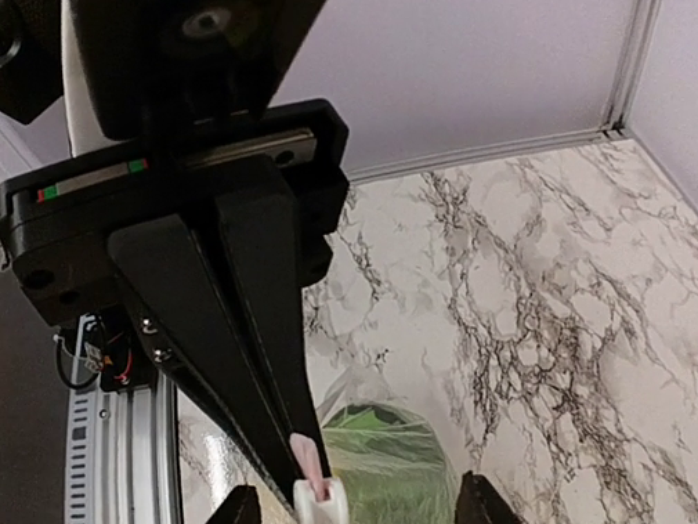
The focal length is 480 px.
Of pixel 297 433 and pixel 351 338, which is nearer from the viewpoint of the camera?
pixel 297 433

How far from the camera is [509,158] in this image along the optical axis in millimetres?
644

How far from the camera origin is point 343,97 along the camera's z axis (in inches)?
23.95

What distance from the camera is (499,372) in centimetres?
45.1

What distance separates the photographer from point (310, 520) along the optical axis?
91mm

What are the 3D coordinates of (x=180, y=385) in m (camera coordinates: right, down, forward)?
(-0.050, 0.036, 0.132)

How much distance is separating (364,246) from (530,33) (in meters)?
0.38

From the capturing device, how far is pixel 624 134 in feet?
2.25

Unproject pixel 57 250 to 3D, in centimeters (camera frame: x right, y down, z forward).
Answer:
(-6.7, -0.3, 9.6)

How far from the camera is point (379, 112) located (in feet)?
2.09

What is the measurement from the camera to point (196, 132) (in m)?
0.12

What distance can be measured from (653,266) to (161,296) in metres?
0.58

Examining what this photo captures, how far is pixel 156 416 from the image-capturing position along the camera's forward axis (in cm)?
45.1

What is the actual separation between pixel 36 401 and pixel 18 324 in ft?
0.44

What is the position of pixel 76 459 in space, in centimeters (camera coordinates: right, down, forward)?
(-29.1, 21.0, 42.2)

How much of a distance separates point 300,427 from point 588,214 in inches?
22.58

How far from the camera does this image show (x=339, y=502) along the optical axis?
0.09 meters

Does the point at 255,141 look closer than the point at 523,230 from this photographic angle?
Yes

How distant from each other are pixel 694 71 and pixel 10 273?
1046 mm

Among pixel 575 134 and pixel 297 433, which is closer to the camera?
pixel 297 433

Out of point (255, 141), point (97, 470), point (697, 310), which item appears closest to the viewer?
point (255, 141)

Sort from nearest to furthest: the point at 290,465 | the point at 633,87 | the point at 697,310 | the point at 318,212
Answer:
1. the point at 290,465
2. the point at 318,212
3. the point at 697,310
4. the point at 633,87

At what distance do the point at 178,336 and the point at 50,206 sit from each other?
4.5cm
